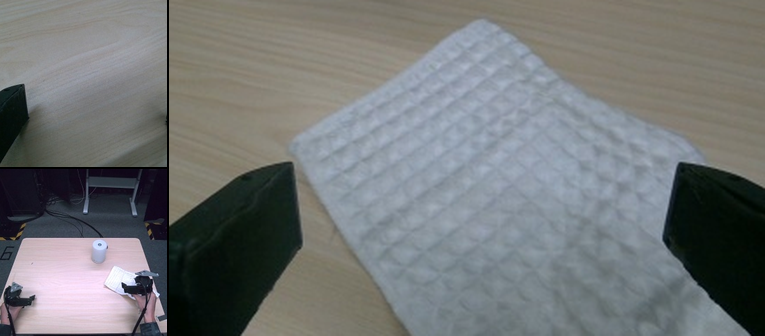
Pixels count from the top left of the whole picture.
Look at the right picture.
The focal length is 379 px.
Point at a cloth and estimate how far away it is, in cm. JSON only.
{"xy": [516, 201], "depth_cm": 18.5}
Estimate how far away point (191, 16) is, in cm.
28.1
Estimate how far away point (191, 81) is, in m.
0.247
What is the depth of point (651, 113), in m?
0.215
